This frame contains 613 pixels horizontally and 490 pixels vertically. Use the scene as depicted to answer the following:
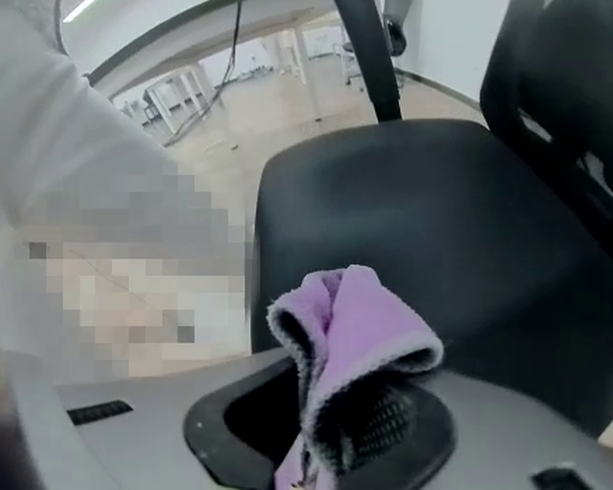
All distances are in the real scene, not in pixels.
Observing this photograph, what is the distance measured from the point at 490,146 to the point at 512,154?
4.4 centimetres

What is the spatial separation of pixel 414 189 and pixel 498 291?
150 mm

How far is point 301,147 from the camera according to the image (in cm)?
33.5

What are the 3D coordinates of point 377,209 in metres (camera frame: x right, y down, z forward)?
(0.081, -0.042, 0.234)

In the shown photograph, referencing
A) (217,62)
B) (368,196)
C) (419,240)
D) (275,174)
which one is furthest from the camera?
(217,62)

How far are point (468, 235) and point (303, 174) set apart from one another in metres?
0.23

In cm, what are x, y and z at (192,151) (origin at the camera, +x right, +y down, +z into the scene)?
(-109.4, -87.1, 182.3)

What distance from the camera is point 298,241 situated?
0.791ft

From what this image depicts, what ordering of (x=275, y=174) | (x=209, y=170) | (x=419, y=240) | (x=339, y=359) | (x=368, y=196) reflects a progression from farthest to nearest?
(x=209, y=170)
(x=275, y=174)
(x=368, y=196)
(x=419, y=240)
(x=339, y=359)

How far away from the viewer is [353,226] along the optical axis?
231 millimetres

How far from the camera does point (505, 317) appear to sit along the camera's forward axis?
0.13 m

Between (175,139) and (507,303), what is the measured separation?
3.14 metres

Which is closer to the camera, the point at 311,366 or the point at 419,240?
the point at 311,366

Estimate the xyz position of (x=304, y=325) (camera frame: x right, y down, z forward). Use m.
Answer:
(-0.001, 0.034, 0.087)

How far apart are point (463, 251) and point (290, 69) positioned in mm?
4201

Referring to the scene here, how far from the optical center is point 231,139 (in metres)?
1.55

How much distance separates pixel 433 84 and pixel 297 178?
89.70 inches

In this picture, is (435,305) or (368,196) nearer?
(435,305)

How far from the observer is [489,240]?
17.7 cm

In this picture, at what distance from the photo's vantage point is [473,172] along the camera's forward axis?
232 millimetres

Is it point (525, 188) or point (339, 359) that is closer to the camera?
point (339, 359)

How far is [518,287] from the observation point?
0.14m

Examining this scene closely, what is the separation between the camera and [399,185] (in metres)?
0.24
